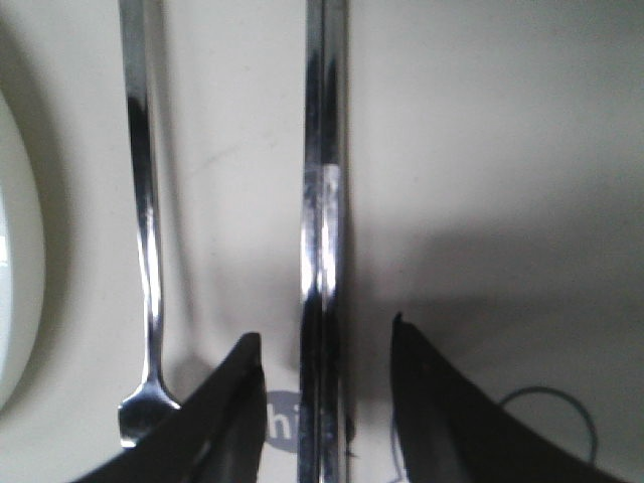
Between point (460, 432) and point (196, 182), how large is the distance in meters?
0.09

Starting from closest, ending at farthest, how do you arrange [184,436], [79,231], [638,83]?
[184,436], [638,83], [79,231]

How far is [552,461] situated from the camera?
6.4 centimetres

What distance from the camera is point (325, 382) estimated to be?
0.13 meters

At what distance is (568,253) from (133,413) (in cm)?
12.2

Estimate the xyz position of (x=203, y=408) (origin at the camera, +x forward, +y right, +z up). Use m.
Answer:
(0.081, -0.019, -0.029)

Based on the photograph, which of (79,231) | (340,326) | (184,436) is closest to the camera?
(184,436)

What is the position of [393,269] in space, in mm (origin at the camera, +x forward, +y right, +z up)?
(124, 19, -10)

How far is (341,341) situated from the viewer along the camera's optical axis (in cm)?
12.7

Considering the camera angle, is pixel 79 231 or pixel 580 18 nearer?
pixel 580 18

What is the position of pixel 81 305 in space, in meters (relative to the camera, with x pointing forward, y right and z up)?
(0.153, -0.073, -0.023)

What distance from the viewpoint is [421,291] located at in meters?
0.12

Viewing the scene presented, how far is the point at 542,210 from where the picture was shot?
0.11 m

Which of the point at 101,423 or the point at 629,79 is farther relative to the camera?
the point at 101,423

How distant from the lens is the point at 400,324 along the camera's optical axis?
0.375 ft

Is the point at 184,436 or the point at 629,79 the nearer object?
the point at 184,436

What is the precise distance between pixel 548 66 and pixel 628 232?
0.04 metres

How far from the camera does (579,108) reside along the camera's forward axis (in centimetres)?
10.7

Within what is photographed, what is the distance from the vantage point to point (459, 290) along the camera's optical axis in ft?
0.39

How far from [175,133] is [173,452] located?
0.296 feet

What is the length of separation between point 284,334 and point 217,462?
6.5 cm

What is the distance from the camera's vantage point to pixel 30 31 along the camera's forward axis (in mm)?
144
